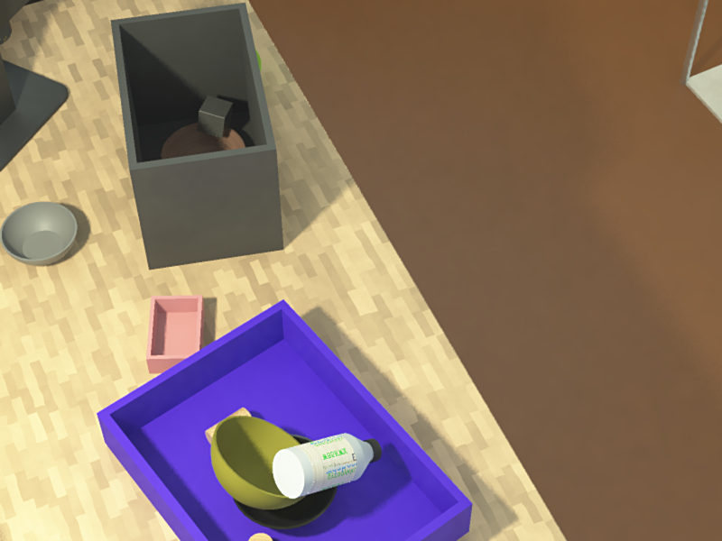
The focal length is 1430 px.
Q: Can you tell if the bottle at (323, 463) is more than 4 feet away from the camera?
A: Yes
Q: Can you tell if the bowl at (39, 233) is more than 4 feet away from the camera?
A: Yes
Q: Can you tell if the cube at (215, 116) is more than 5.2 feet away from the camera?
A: Yes
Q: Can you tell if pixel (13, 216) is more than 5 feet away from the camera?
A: Yes
